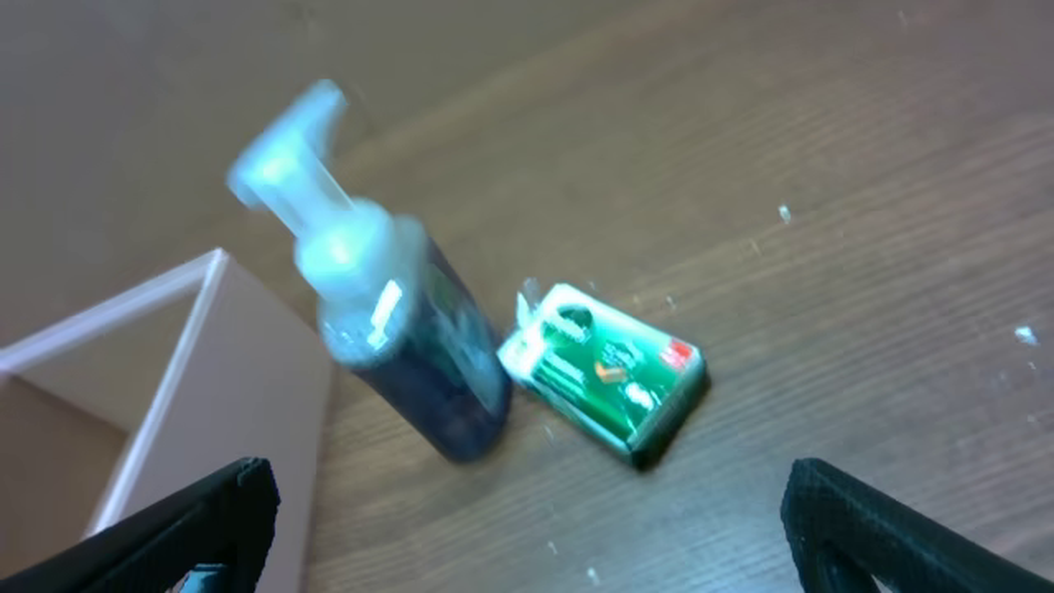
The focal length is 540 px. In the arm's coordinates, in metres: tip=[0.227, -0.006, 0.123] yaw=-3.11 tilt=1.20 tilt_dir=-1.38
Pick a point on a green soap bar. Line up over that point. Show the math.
Green soap bar: at (613, 371)
Spot straight below the gripper: below the image
Offset right in the image ≈ -0.003 m
Offset up in the image ≈ 0.097 m
Image right, in the arm's axes = (cos(yaw), sin(yaw)) = (cos(-3.11), sin(-3.11)) = (-1.000, -0.032)
Image up, in the arm's axes = (-sin(yaw), cos(yaw)) = (0.032, -1.000)
Move = offset right × image right + offset up × image up = -0.003 × (-1.000, -0.032) + 0.097 × (0.032, -1.000) = (0.006, -0.097) m
New position = tip + move = (0.227, -0.006) + (0.006, -0.097) = (0.233, -0.103) m
Distance to move = √(0.006² + (-0.097)²) = 0.097 m
Lined up already (within 0.02 m)? 0.097 ≥ 0.02, so no
